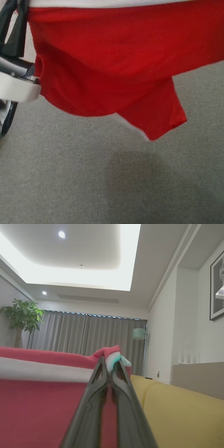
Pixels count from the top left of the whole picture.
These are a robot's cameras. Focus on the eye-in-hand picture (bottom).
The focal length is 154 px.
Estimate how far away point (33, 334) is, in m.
3.948
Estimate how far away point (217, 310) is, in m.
1.427
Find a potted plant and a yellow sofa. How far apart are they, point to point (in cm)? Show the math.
Potted plant: at (22, 314), depth: about 307.0 cm
Yellow sofa: at (204, 410), depth: about 60.3 cm
Gap in the image plane: about 231.3 cm
Depth gap = 307.0 - 60.3 = 246.7 cm
Total distance = sqrt(gap in the image plane^2 + depth gap^2) = sqrt(231.3^2 + 246.7^2) = 338.2 cm
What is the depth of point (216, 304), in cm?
143.5
